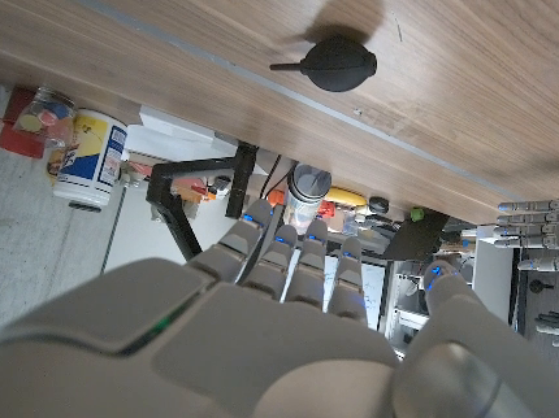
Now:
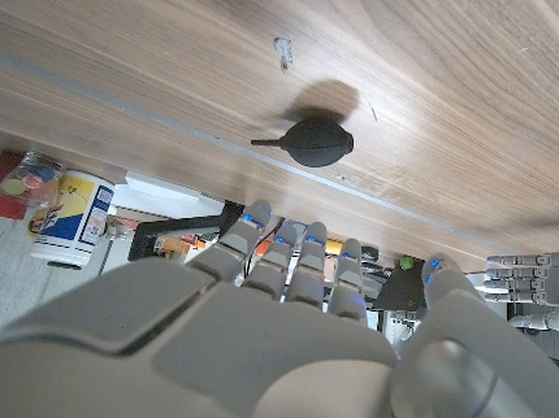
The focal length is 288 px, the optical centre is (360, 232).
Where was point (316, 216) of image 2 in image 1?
[330, 159]
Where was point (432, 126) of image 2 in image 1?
[459, 47]
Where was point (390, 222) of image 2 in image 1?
[404, 166]
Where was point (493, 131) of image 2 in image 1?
[523, 53]
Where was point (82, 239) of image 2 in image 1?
[100, 179]
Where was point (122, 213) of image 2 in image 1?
[136, 158]
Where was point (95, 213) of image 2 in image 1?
[110, 153]
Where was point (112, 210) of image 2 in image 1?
[126, 155]
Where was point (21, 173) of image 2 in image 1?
[36, 109]
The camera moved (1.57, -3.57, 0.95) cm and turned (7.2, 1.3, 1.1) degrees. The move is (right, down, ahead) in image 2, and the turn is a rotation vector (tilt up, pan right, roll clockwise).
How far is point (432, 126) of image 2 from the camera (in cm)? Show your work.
Same point in image 1: (459, 47)
Lens distortion: small, but non-square pixels can throw off triangulation
Depth ≈ 32.5 cm
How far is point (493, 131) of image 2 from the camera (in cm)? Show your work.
Same point in image 1: (523, 53)
Lens distortion: small, but non-square pixels can throw off triangulation
Depth ≈ 32.0 cm
